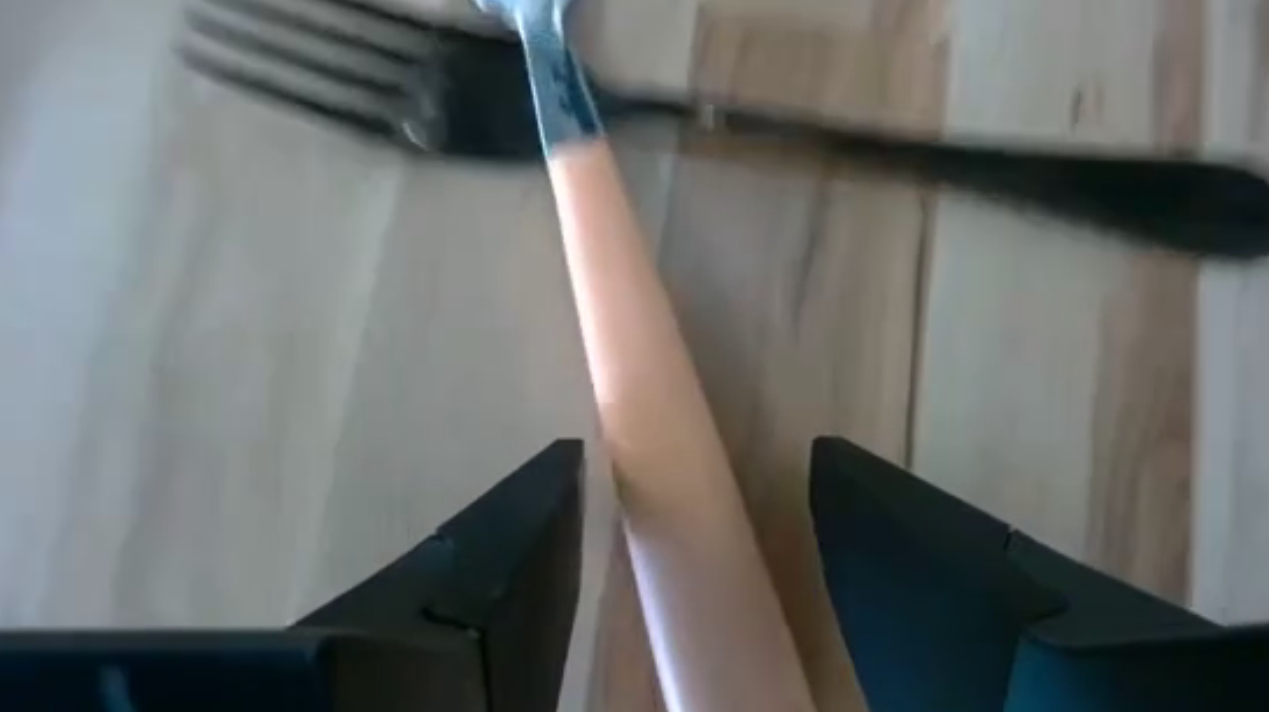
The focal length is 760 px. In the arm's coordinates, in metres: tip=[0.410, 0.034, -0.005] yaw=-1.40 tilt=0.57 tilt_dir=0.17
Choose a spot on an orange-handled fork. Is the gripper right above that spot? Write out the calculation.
Orange-handled fork: pixel (620, 361)
Going straight down, the gripper lands at: (705, 476)
Error right in the picture ≈ -0.012 m
Error up in the picture ≈ 0.015 m
Picture right, in the arm's axes = (cos(yaw), sin(yaw)) = (cos(-1.40), sin(-1.40)) = (0.170, -0.985)
Picture up, in the arm's axes = (-sin(yaw), cos(yaw)) = (0.985, 0.170)
Move = error right × picture right + error up × picture up = -0.012 × (0.170, -0.985) + 0.015 × (0.985, 0.170) = (0.013, 0.014) m
Target = tip + move = (0.410, 0.034) + (0.013, 0.014) = (0.423, 0.048) m
Distance to move = √(0.013² + 0.014²) = 0.019 m
Lined up (within 0.02 m)? 0.019 < 0.02, so yes
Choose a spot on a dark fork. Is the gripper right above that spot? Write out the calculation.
Dark fork: pixel (1004, 152)
Going straight down, the gripper lands at: (705, 476)
Error right in the picture ≈ 0.052 m
Error up in the picture ≈ 0.053 m
Picture right, in the arm's axes = (cos(yaw), sin(yaw)) = (cos(-1.40), sin(-1.40)) = (0.170, -0.985)
Picture up, in the arm's axes = (-sin(yaw), cos(yaw)) = (0.985, 0.170)
Move = error right × picture right + error up × picture up = 0.052 × (0.170, -0.985) + 0.053 × (0.985, 0.170) = (0.061, -0.042) m
Target = tip + move = (0.410, 0.034) + (0.061, -0.042) = (0.471, -0.008) m
Distance to move = √(0.061² + (-0.042)²) = 0.074 m
Lined up (within 0.02 m)? 0.074 ≥ 0.02, so no
